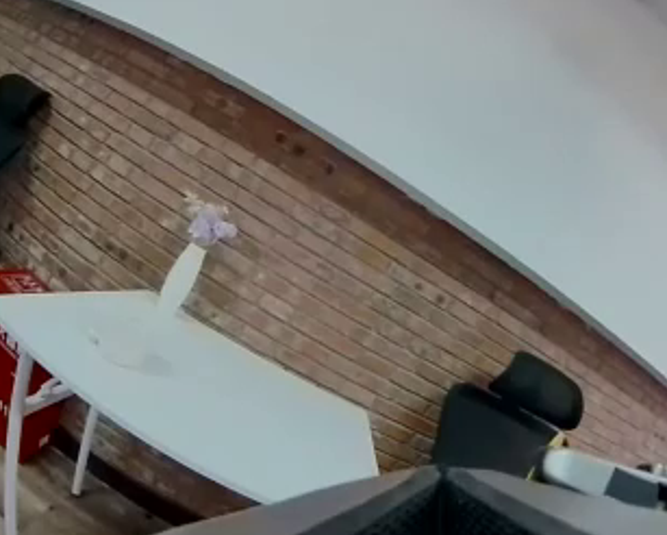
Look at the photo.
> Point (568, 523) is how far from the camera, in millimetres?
47
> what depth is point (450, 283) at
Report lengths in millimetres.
1064
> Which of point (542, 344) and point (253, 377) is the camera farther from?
point (542, 344)
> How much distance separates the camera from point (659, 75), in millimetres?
953
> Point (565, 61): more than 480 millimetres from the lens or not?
yes
